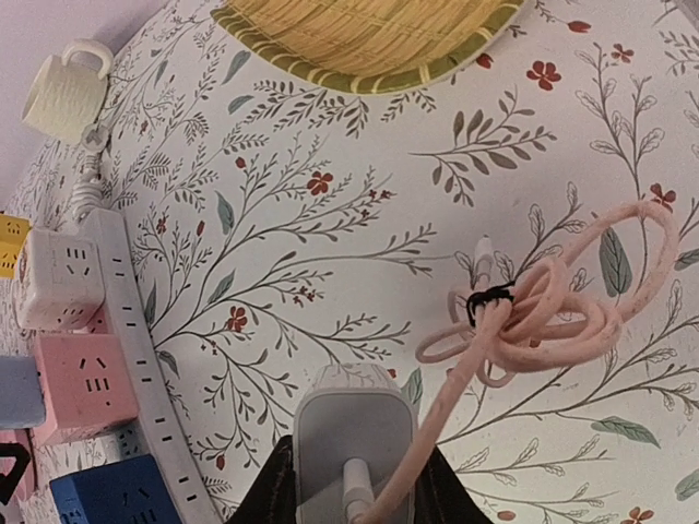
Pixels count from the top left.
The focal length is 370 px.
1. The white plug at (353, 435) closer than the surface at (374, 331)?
yes
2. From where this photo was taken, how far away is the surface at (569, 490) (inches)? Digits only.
4.7
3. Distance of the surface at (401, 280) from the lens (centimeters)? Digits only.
16.6
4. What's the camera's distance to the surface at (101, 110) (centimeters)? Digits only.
35.3
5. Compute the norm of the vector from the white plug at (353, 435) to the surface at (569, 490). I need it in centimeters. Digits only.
11.8
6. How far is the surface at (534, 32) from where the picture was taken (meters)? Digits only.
0.150
